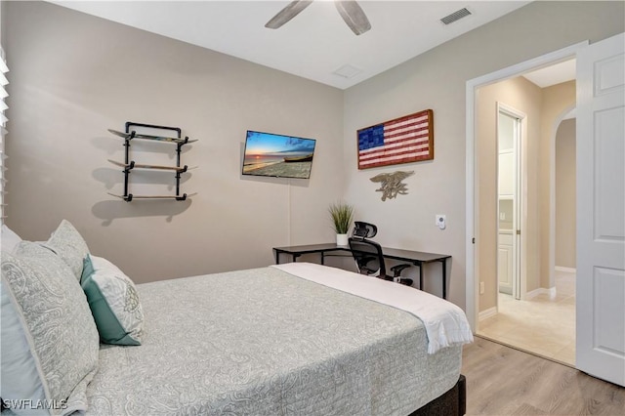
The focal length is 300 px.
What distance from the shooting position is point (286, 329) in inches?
49.4

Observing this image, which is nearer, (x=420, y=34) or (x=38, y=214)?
(x=38, y=214)

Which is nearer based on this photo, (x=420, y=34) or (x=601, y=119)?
(x=601, y=119)

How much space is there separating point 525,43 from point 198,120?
3050 millimetres

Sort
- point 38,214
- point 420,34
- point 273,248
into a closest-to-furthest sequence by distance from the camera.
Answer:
1. point 38,214
2. point 420,34
3. point 273,248

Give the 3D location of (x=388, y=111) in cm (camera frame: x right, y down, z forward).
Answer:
(91, -116, 367)

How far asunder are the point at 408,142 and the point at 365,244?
1.40m

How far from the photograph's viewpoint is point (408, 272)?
347 centimetres

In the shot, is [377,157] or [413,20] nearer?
[413,20]

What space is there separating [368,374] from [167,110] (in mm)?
2926

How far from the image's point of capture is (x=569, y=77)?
12.5ft

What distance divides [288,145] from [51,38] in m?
2.30

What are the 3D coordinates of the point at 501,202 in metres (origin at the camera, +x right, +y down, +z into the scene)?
(2.69, -0.08, 4.33)

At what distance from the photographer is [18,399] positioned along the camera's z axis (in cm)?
70

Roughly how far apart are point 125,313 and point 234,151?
8.13 feet

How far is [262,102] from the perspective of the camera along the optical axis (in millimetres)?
3580

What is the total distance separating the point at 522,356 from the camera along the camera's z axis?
8.05ft

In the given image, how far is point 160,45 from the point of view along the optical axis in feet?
9.66

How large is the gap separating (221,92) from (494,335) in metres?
3.69

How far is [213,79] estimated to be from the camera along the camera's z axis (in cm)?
325

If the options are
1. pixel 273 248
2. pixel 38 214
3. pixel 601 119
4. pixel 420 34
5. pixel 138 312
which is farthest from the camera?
pixel 273 248

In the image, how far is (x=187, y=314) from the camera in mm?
1442

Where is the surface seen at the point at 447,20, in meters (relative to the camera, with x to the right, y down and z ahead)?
(1.21, -1.68, 2.73)
